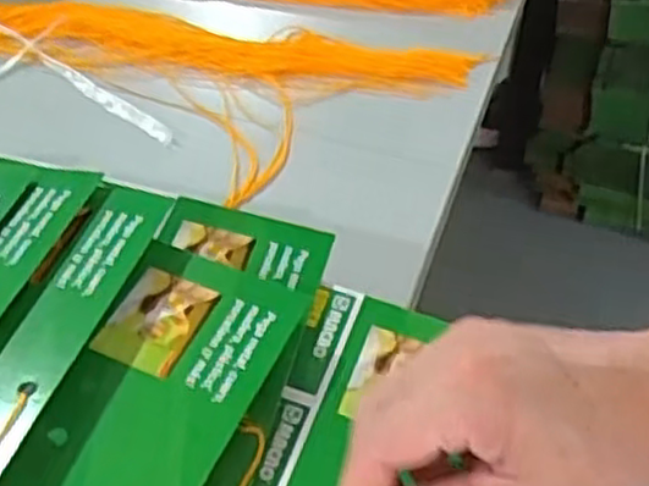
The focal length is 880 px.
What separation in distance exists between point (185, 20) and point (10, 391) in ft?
1.25

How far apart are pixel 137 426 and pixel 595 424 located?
0.547 feet

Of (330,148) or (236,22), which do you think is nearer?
(330,148)

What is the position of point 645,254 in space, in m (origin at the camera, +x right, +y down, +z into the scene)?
(0.539, 0.018, 1.487)

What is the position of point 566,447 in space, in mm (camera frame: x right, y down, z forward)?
(76, 64, 283)

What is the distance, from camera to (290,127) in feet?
1.78

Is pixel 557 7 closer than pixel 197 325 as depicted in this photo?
No

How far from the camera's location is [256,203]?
19.97 inches

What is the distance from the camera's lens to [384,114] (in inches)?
22.07

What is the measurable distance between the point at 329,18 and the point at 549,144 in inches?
33.28

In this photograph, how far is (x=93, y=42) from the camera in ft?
1.98

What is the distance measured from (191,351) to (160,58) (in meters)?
0.29

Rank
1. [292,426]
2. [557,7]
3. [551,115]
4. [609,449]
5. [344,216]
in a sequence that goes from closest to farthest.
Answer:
[609,449]
[292,426]
[344,216]
[557,7]
[551,115]

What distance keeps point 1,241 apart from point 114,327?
6.4 cm

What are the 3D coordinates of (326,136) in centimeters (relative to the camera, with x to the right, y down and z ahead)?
(0.1, -6.7, 54.2)

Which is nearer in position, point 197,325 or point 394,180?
point 197,325

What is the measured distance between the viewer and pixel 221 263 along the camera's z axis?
1.326ft

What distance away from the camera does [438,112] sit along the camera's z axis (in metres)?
0.56

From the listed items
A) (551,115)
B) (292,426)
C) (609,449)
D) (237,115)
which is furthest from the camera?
(551,115)

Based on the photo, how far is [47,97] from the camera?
570mm

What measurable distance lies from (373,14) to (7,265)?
361 millimetres

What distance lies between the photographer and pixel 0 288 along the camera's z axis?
1.181 ft

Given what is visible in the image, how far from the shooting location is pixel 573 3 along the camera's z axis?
125.4cm
